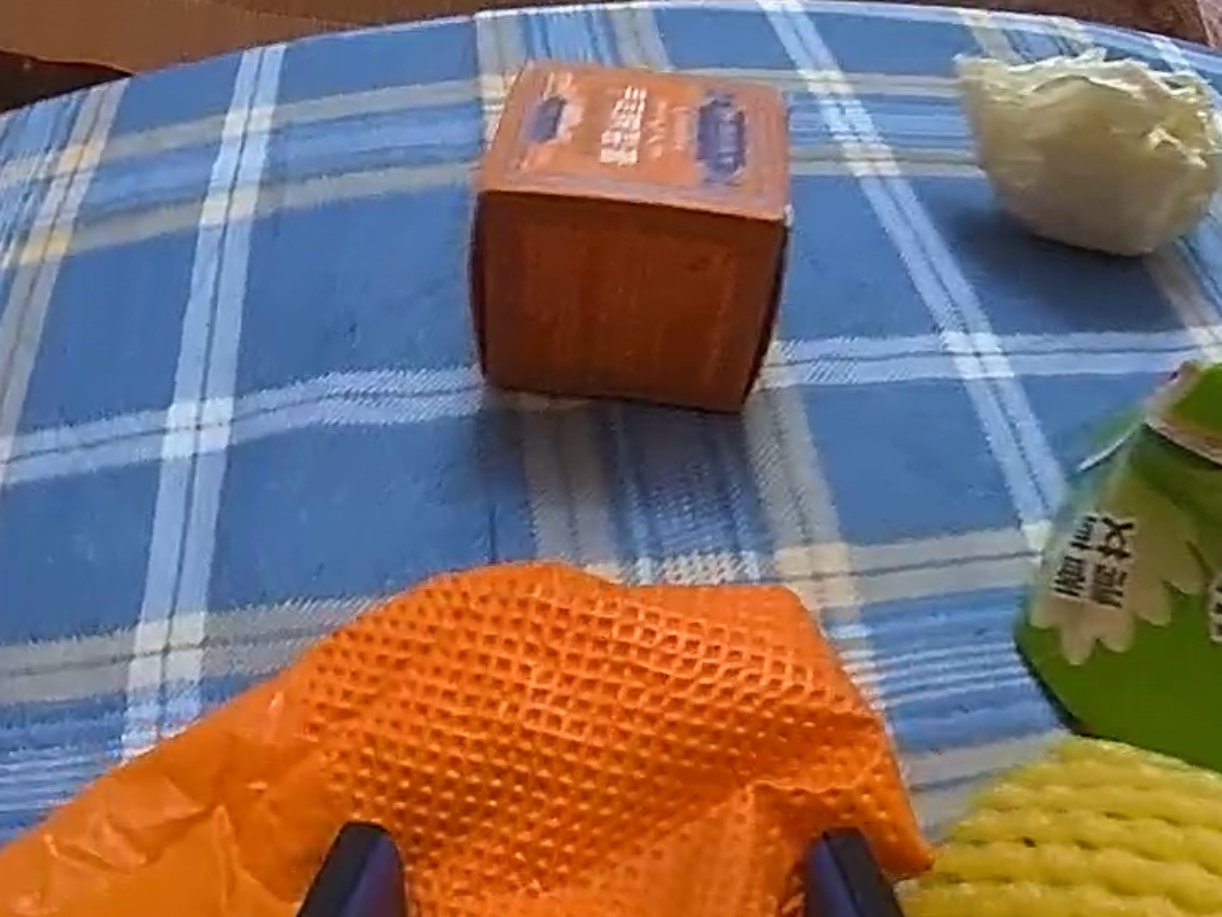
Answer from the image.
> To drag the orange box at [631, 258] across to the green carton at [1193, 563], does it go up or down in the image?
down
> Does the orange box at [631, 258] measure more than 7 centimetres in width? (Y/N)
N.
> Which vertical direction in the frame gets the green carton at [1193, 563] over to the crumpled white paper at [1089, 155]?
up
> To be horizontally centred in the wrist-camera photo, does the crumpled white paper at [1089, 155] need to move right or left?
left
